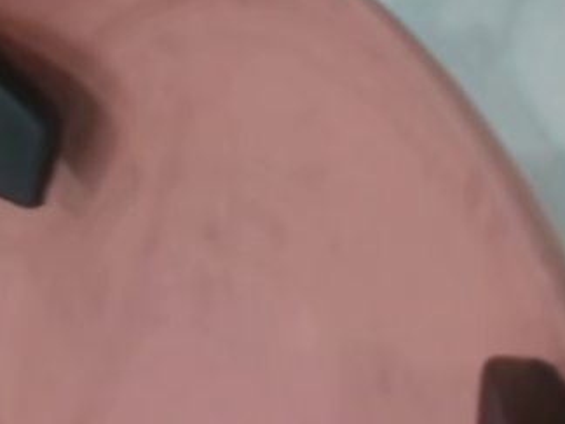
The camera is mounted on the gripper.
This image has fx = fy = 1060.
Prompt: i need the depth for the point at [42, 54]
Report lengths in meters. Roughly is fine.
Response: 0.22 m

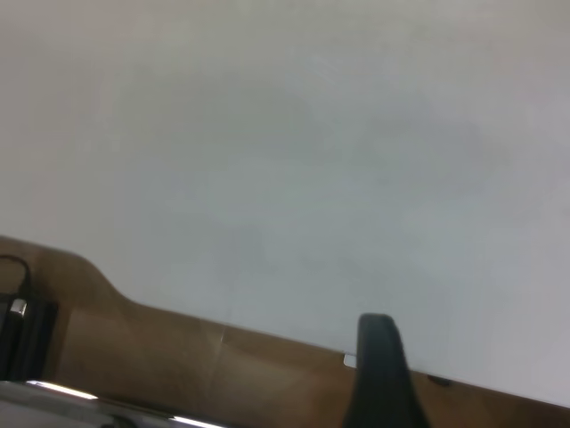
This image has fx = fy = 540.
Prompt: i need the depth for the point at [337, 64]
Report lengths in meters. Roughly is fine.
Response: 0.44 m

